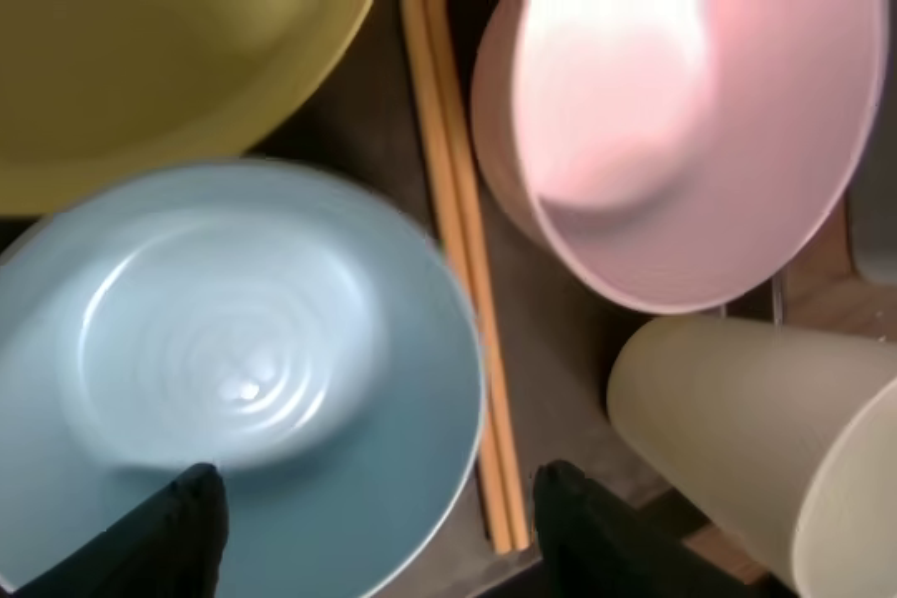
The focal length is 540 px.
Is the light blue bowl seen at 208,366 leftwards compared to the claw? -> yes
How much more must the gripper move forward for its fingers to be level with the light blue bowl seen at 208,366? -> about 6.7 cm
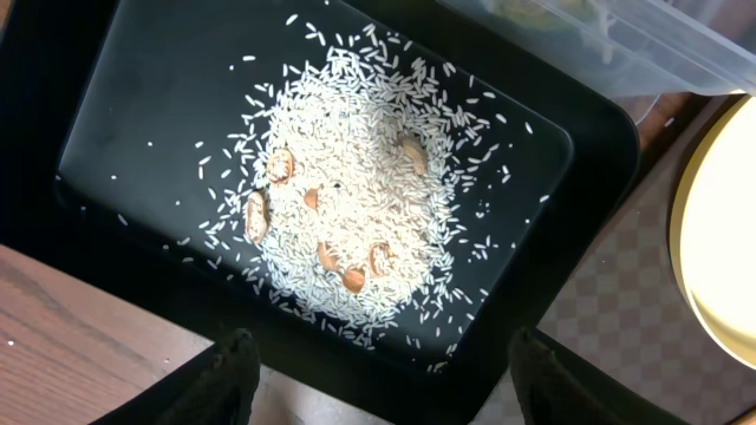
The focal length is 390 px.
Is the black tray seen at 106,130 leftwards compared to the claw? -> yes
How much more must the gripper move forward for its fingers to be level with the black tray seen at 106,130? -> about 13.3 cm
